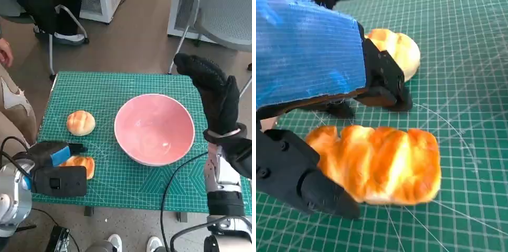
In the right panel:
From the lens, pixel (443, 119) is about 0.205 m away.
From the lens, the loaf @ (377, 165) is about 0.141 m away.
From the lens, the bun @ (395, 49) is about 0.214 m away.
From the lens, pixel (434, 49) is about 0.269 m away.
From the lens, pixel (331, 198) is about 0.094 m away.
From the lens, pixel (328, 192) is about 0.092 m away.
